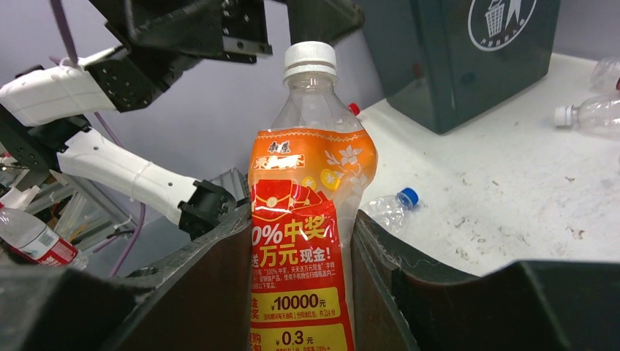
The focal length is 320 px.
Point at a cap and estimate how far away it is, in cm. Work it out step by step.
Position in the image: (311, 55)
Edge pixels: (284, 61), (334, 57)
Span in the image = sqrt((334 - 284)**2 + (61 - 57)**2) = 50 px
Physical span ~ 2.6 cm
Depth = focal length * physical span / span in the image = 320 * 2.6 / 50 = 16.6 cm
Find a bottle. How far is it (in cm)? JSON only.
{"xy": [26, 233], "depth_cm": 64.4}
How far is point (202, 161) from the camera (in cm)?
78.0
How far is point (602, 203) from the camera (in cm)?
40.0
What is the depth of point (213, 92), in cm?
69.7
